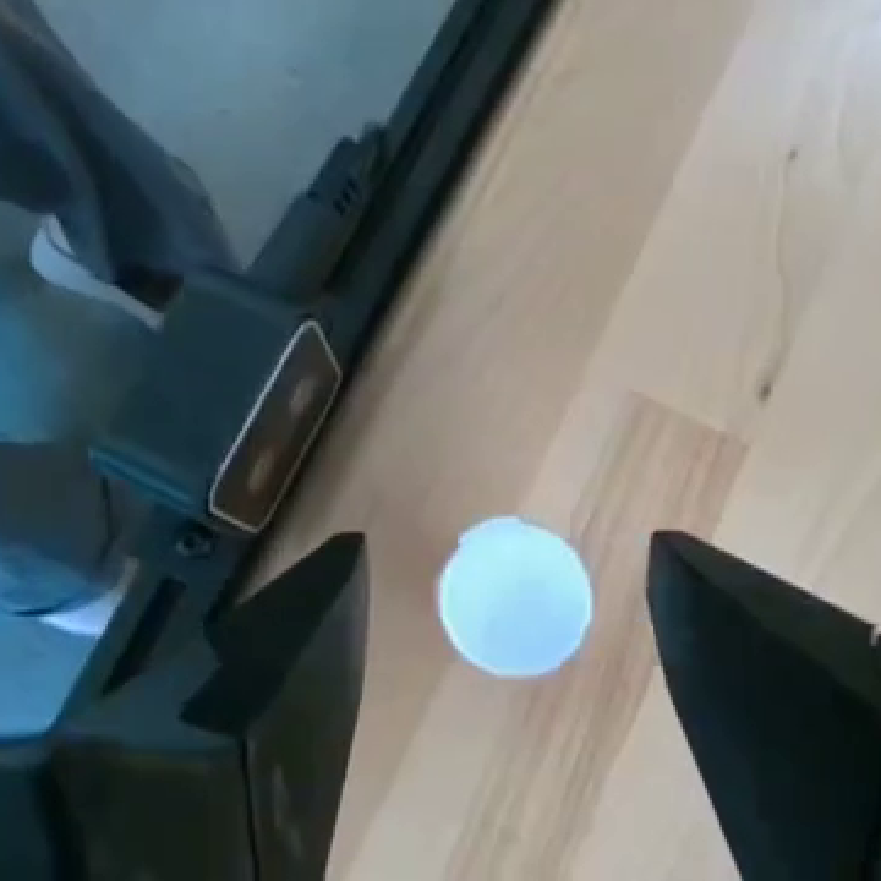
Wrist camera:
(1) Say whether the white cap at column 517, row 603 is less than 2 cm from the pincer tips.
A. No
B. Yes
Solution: A.
